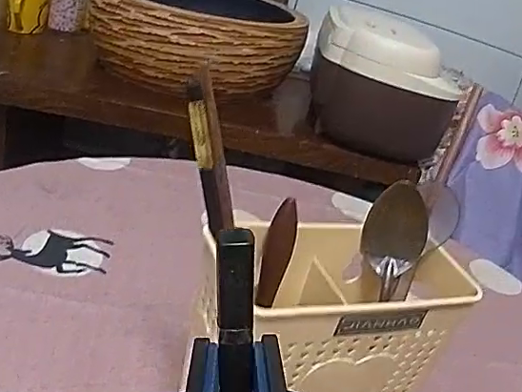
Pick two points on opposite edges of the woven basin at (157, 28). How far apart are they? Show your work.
Real span ≈ 33.6 cm
Edge pixels: (92, 21), (297, 56)
Span in pixels = √((297 - 92)² + (56 - 21)²) = 208 px
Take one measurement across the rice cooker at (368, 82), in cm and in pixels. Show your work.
Real span ≈ 22.7 cm
Edge pixels: (313, 64), (455, 110)
Span in pixels = √((455 - 313)² + (110 - 64)²) = 149 px
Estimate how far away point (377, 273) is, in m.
0.34
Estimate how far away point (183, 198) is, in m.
0.63
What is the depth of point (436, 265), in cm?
32.3
